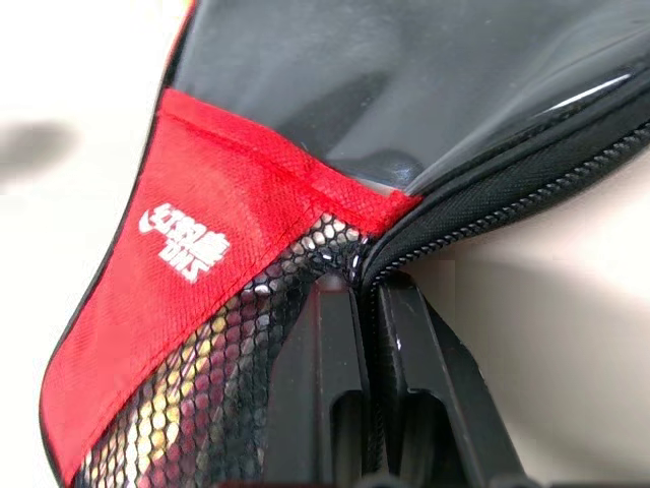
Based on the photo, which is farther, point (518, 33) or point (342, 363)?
point (518, 33)

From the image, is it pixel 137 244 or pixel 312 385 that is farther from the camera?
pixel 137 244

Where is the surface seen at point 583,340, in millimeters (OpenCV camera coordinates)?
(56, 21, 84)

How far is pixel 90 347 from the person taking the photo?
0.12 meters

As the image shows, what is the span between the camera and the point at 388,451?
6.7cm

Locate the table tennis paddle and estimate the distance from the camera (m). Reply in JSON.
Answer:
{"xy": [407, 81], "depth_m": 0.105}

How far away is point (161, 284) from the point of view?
11.4 cm

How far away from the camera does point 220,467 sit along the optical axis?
8.8 cm

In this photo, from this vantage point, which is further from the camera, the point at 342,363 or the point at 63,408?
the point at 63,408

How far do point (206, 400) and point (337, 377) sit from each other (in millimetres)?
50

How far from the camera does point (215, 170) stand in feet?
0.39

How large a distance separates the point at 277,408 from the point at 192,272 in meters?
0.06

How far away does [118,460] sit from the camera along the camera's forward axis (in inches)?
4.04

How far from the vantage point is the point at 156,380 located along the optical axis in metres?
0.10

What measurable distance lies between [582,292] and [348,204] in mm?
55

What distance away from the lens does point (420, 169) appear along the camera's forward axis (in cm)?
9.6

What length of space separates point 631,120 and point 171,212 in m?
0.11

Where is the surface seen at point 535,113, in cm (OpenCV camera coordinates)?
(3.9, -2.4, 7.2)
